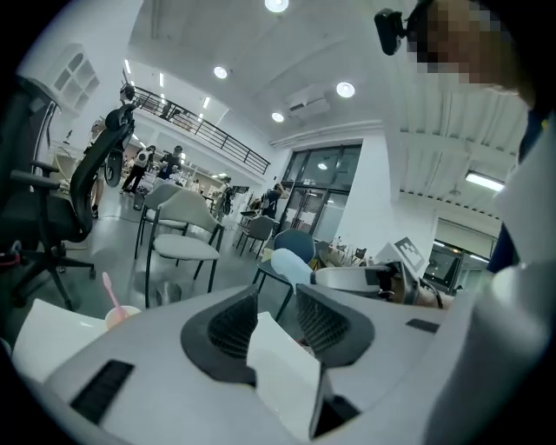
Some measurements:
Which is at a greater distance from the camera, the spot at pixel (x=301, y=137) or the spot at pixel (x=225, y=207)? the spot at pixel (x=301, y=137)
Which is at a greater distance from the camera, the spot at pixel (x=216, y=185) or the spot at pixel (x=328, y=185)? the spot at pixel (x=216, y=185)
Which is at a greater distance from the camera, the spot at pixel (x=354, y=169) or the spot at pixel (x=294, y=147)? the spot at pixel (x=294, y=147)
From the camera's point of view, is the spot at pixel (x=321, y=275) more than 0.3m away? True or false? false
Roughly how far is the spot at pixel (x=216, y=185) from the spot at pixel (x=321, y=275) in the actual scene? approximately 6.50m
